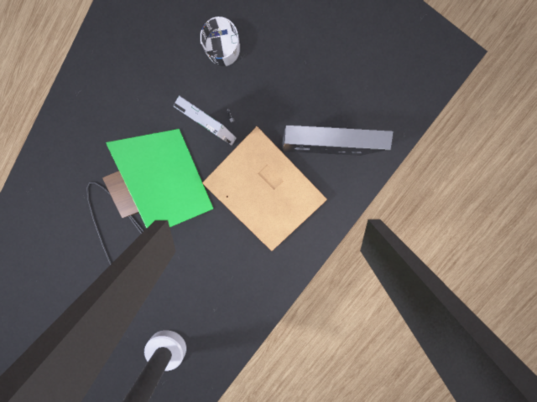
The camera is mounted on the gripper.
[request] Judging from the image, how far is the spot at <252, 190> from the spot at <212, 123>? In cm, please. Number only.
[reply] 14.9
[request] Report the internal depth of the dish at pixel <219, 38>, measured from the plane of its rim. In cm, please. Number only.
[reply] 2.2
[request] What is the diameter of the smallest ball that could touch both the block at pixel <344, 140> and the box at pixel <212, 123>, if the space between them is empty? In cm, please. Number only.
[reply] 9.5
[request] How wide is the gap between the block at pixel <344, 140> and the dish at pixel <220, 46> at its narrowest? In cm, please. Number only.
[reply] 17.1
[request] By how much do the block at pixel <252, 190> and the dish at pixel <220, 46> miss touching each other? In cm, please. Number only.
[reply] 13.0
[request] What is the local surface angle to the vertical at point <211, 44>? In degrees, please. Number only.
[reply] 89
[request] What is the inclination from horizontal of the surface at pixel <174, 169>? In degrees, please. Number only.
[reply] 35
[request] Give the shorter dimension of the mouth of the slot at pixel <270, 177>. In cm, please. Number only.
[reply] 2.6
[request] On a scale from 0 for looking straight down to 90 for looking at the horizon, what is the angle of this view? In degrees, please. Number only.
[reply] 8
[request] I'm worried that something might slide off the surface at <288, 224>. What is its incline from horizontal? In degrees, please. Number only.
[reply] 0
